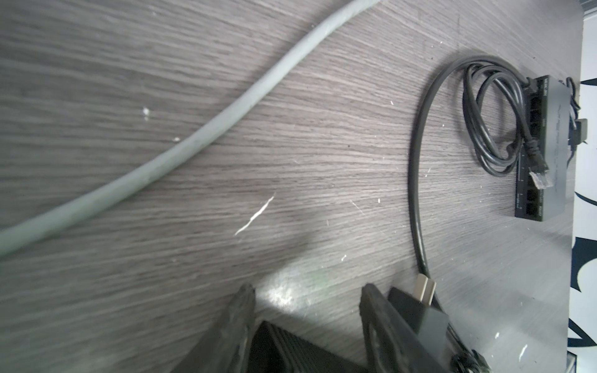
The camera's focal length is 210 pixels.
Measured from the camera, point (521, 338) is 294 millimeters away.
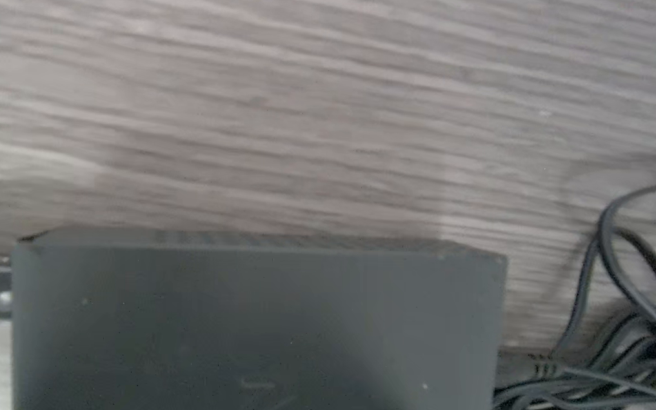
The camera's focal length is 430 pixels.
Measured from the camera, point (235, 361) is 79 millimeters away.
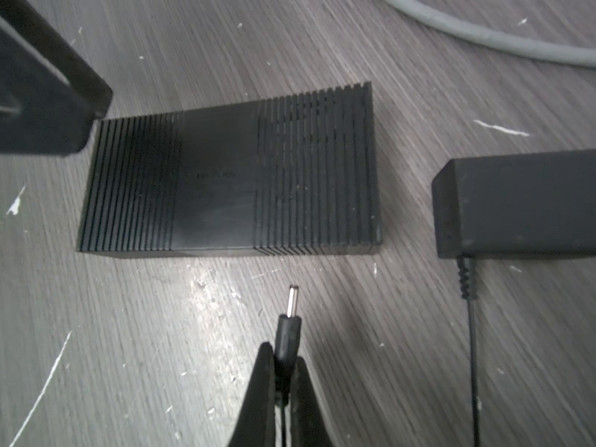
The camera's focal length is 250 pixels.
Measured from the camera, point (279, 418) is 66 millimeters away.
